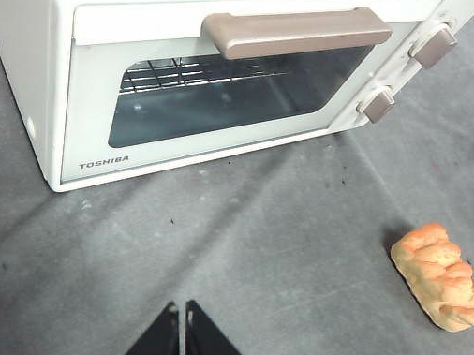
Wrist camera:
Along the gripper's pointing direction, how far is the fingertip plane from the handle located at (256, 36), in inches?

5.7 inches

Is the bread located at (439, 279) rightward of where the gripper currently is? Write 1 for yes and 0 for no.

1

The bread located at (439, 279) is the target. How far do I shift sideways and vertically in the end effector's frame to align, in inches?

Right: 9.5 inches; down: 5.0 inches

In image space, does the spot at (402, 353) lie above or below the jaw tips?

Below

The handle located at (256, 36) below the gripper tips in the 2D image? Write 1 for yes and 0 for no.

0

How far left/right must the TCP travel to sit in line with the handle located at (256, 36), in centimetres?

Right: 4.1 centimetres

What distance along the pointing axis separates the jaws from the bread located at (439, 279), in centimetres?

23.9 centimetres

